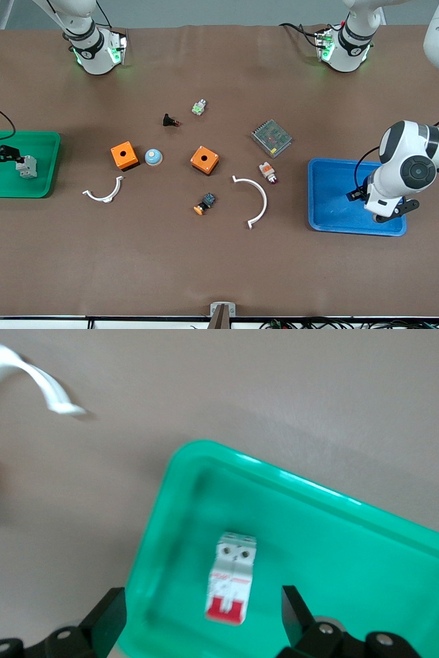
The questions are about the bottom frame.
Is the gripper going to be short of the circuit breaker located at column 231, row 576 even after moving 30 mm in the direction it points?

yes

Is the circuit breaker located at column 231, row 576 left or right of the gripper, and by how much?

20 mm to the right

